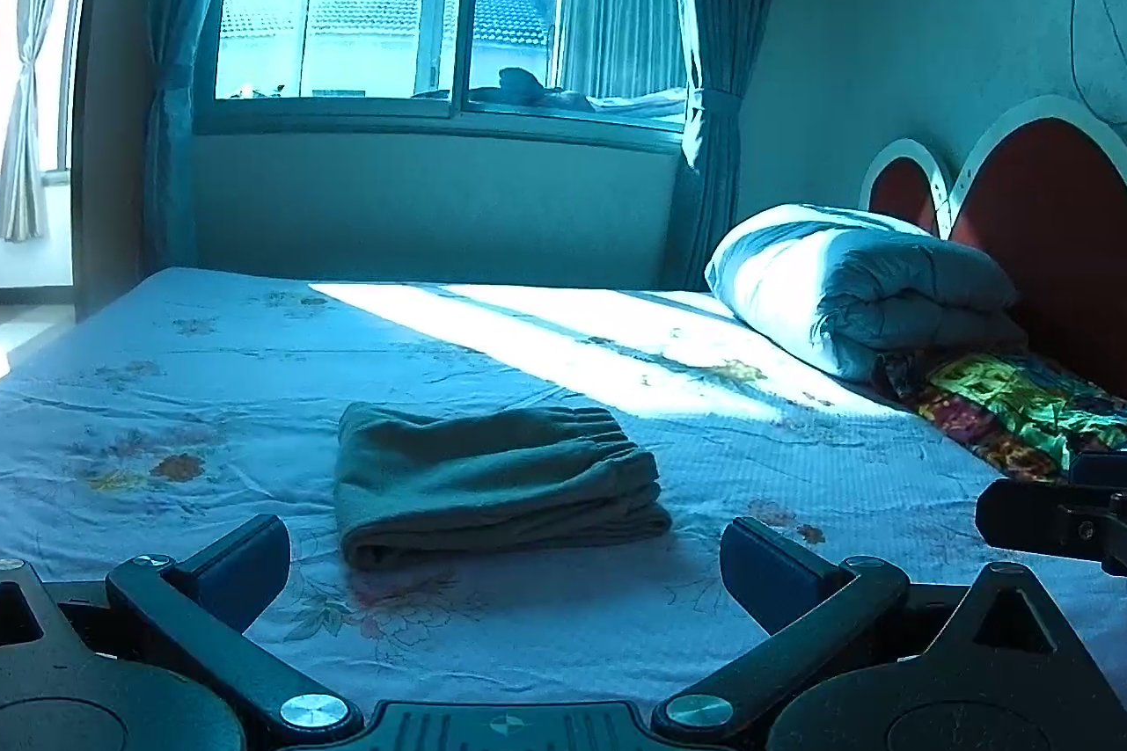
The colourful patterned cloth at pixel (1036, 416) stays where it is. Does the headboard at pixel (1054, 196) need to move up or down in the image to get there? down
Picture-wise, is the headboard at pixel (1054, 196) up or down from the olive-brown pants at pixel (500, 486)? up
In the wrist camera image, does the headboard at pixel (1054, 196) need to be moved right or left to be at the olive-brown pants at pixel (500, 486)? left
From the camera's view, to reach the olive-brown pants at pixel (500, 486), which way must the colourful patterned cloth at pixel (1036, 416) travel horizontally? left
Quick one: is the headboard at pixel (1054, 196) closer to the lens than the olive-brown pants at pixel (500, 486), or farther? farther
